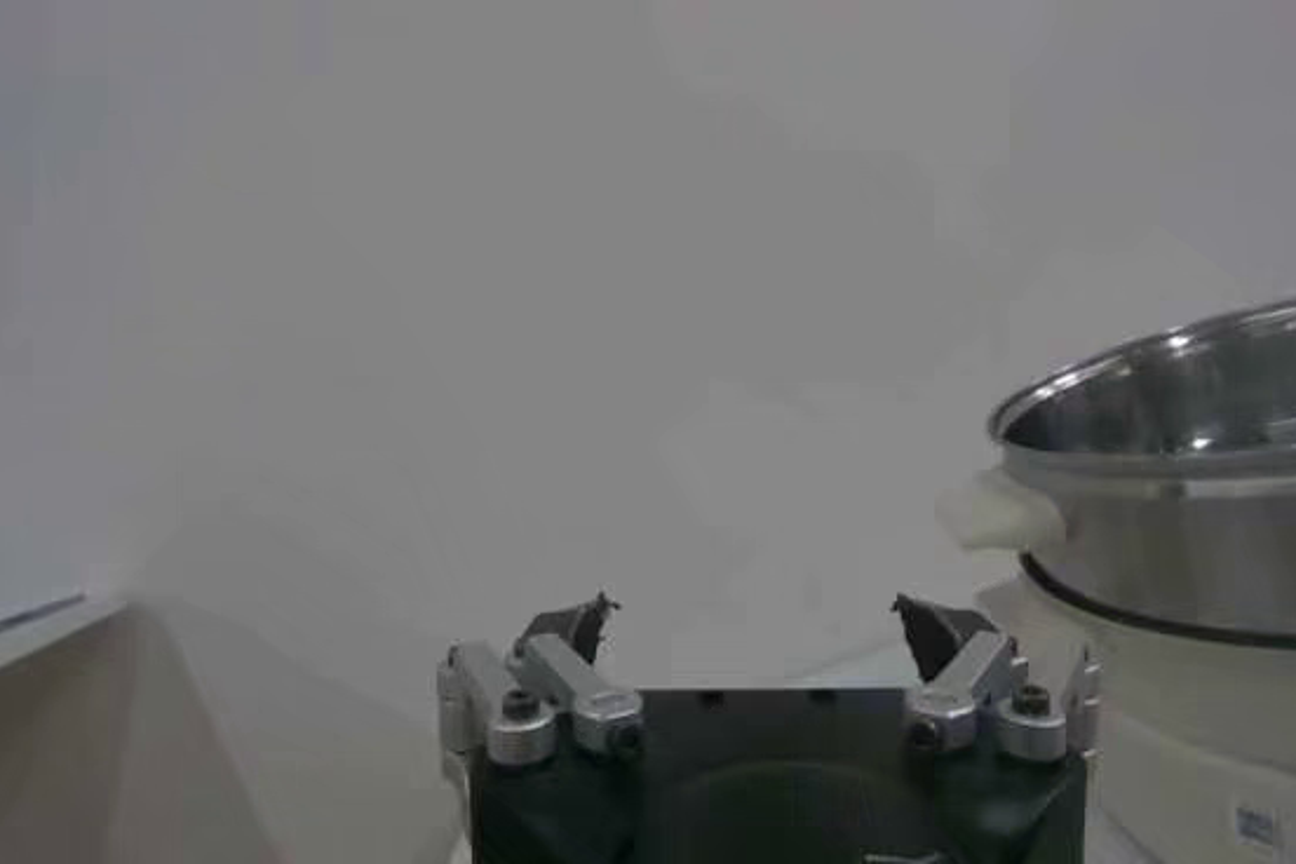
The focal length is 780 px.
Operator: Could you tell me the width of the handle? Roughly is fine.
Robot: Around 6 cm across.
Operator: what is distance of the handle to the camera
Roughly is fine.
Robot: Looks like 34 cm.
